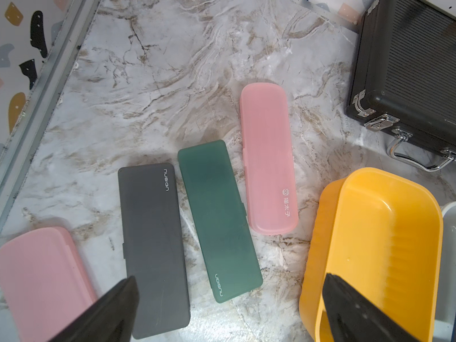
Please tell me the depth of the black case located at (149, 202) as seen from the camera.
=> I'd estimate 24.3 cm.
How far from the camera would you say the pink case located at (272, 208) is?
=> Estimated at 28.4 cm.
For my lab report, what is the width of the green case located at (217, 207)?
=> About 7.0 cm.
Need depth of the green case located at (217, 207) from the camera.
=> It's roughly 26.1 cm from the lens.
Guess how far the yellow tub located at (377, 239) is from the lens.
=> Roughly 32.0 cm.
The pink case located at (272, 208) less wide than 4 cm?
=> no
